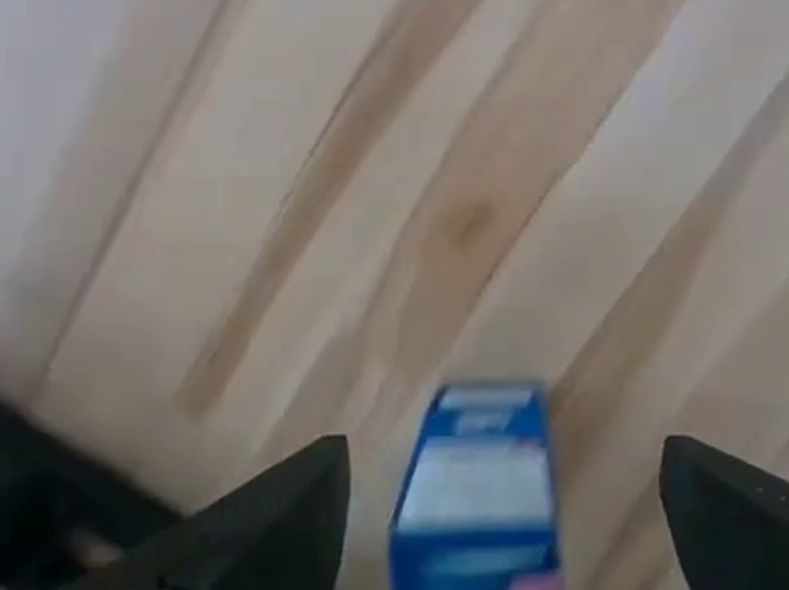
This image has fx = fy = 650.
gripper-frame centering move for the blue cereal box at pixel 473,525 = 0.4 cm to the left, 3.5 cm down
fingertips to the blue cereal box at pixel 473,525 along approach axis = 3.2 cm
